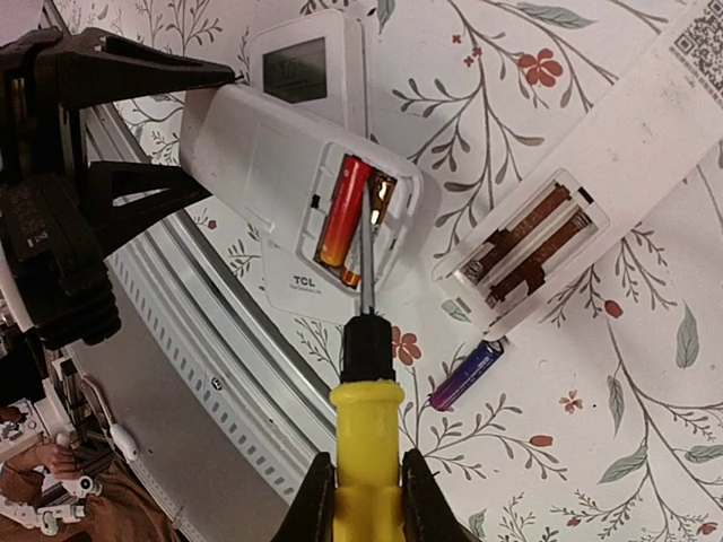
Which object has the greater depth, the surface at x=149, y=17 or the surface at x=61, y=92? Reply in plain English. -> That's the surface at x=149, y=17.
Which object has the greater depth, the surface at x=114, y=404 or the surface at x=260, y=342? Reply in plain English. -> That's the surface at x=114, y=404.
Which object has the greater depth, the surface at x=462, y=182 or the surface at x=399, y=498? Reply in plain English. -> That's the surface at x=462, y=182.
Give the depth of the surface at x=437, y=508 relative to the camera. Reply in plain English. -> About 2.4 inches.
